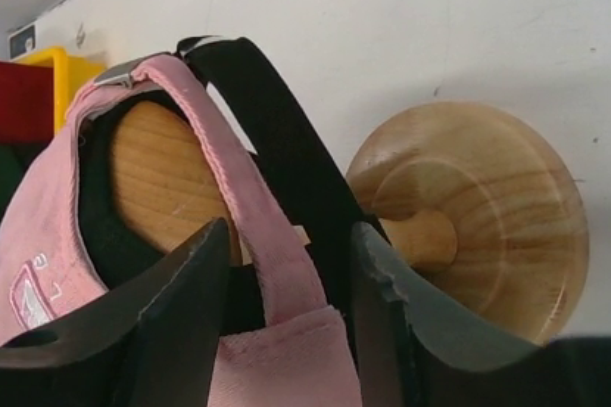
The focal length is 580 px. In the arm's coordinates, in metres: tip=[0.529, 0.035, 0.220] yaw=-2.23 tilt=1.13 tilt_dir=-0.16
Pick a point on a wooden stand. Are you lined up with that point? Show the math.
Wooden stand: pixel (476, 201)
Going straight down, the gripper lands at: (303, 232)
Error right in the image ≈ -0.048 m (measured parallel to the ground, though from here the point appears right of the landing spot)
Error up in the image ≈ 0.006 m
Image right, in the arm's axes = (cos(yaw), sin(yaw)) = (cos(-2.23), sin(-2.23)) = (-0.612, -0.790)
Image up, in the arm's axes = (-sin(yaw), cos(yaw)) = (0.790, -0.612)
Move = error right × image right + error up × image up = -0.048 × (-0.612, -0.790) + 0.006 × (0.790, -0.612) = (0.034, 0.034) m
New position = tip + move = (0.529, 0.035) + (0.034, 0.034) = (0.563, 0.069) m
Length of the move = √(0.034² + 0.034²) = 0.048 m
Lined up (within 0.02 m)? 0.048 ≥ 0.02, so no
